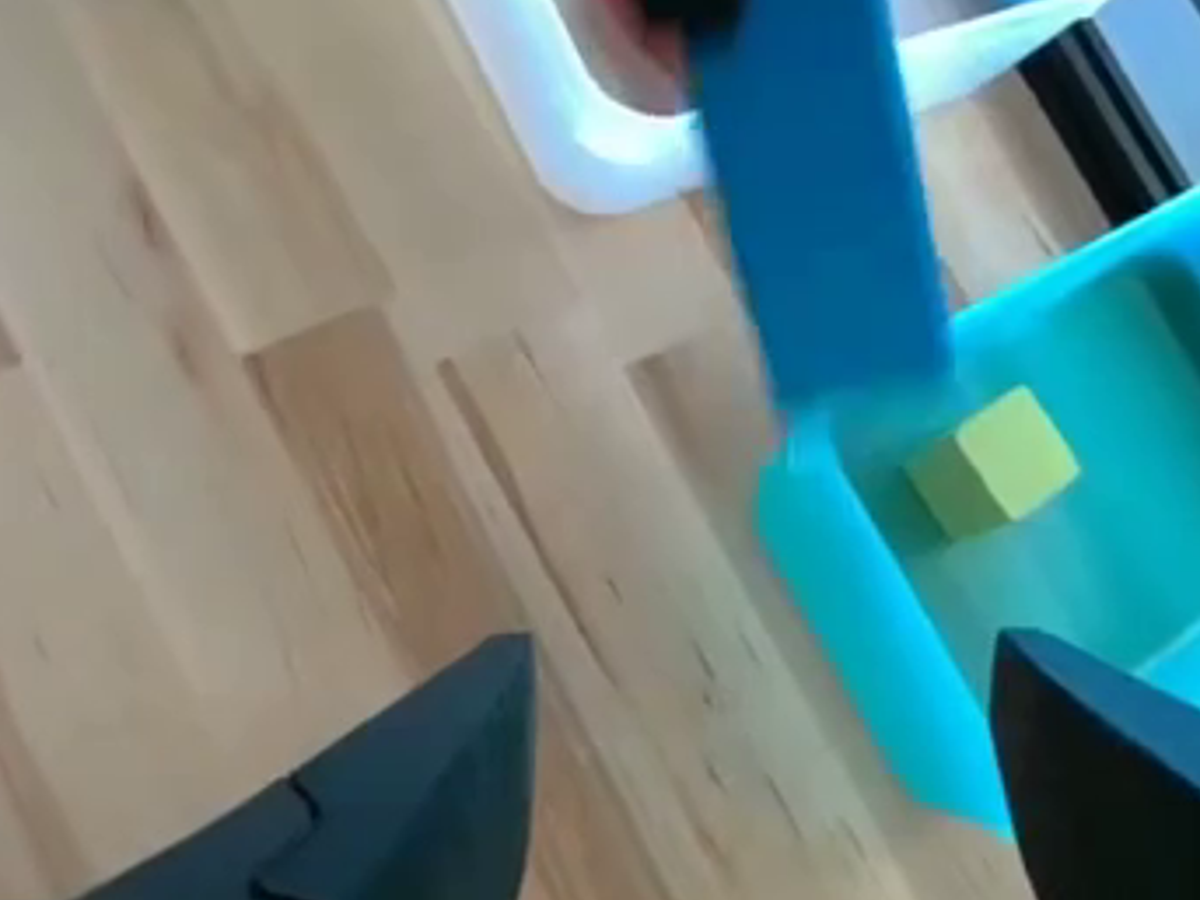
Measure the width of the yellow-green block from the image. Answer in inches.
1.2

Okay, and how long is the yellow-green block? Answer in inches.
1.6

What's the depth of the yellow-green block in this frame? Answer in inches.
12.2

